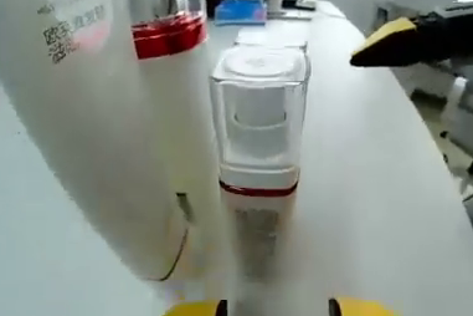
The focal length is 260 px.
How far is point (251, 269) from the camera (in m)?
0.139
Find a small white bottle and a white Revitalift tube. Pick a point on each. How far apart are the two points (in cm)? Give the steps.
Small white bottle: pixel (260, 81), depth ≈ 6.3 cm
White Revitalift tube: pixel (91, 133), depth ≈ 5.6 cm
Difference in the image plane ≈ 4.6 cm
Depth difference = 6.3 - 5.6 = 0.7 cm
Total distance = sqrt(difference in the image plane^2 + depth difference^2) = sqrt(4.6^2 + 0.7^2) = 4.7 cm
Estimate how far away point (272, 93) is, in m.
0.065
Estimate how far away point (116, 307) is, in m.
0.128
